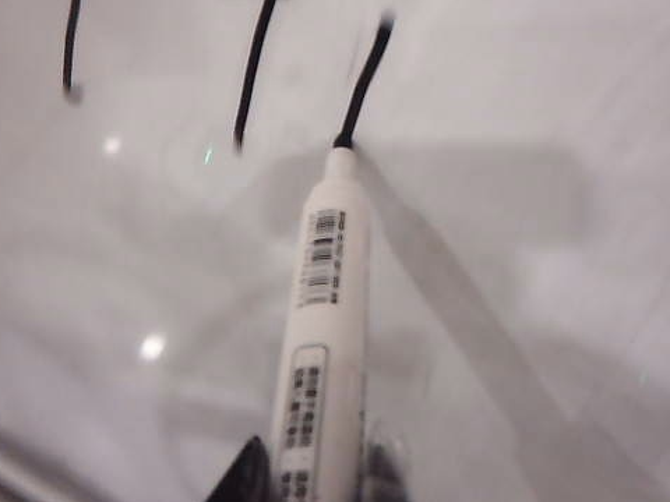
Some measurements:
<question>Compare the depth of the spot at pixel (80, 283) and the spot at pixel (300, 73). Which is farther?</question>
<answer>spot at pixel (80, 283)</answer>
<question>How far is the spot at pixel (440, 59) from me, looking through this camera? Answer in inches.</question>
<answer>5.5</answer>
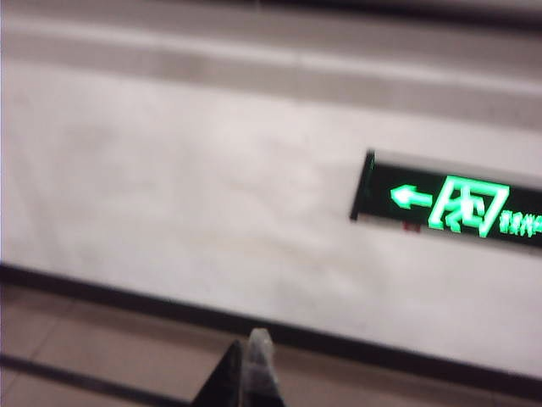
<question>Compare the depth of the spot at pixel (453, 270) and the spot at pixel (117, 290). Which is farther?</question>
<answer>spot at pixel (117, 290)</answer>
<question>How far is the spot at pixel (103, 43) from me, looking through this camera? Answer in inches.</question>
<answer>23.7</answer>
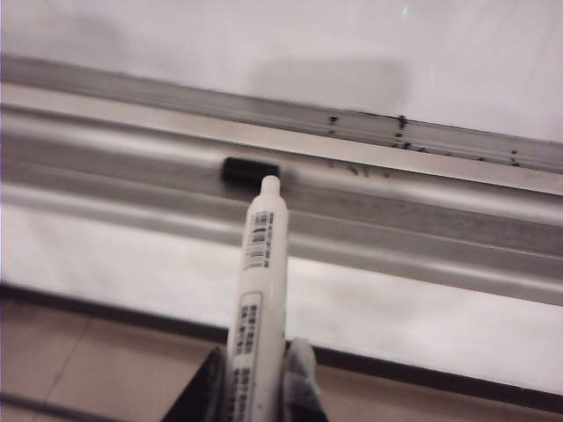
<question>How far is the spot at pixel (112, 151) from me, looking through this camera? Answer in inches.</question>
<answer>9.8</answer>
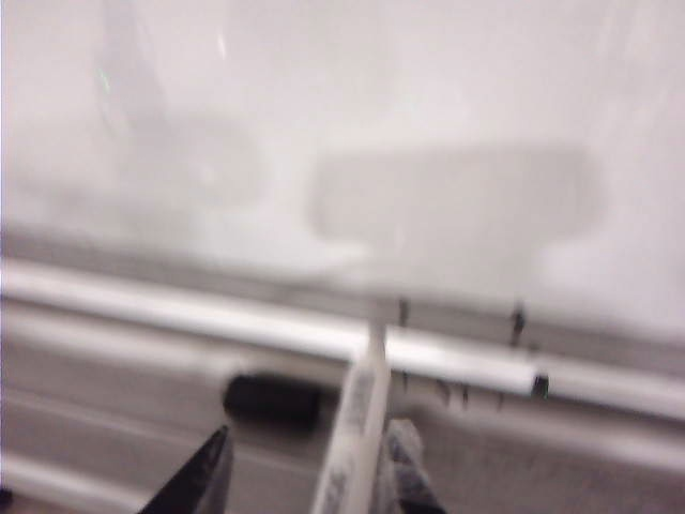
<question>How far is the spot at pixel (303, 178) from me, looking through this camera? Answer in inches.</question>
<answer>6.1</answer>
